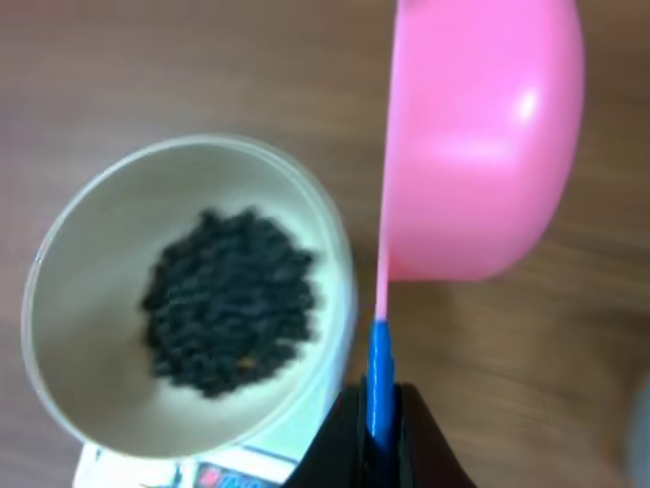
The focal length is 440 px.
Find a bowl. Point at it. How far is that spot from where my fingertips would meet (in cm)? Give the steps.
Where the fingertips would meet: pixel (380, 404), depth ≈ 9.5 cm
Bowl: pixel (149, 419), depth ≈ 23.4 cm
Ahead = object depth - fingertip depth = 23.4 - 9.5 = 13.9 cm
Right of the fingertips ≈ -12.4 cm
Down from the fingertips ≈ 6.0 cm
Total distance = √(ahead² + right² + down²) = √(13.9² + (-12.4)² + 6.0²) = 19.6 cm
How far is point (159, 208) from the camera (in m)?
0.27
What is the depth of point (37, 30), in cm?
41.2
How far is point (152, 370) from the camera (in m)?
0.26
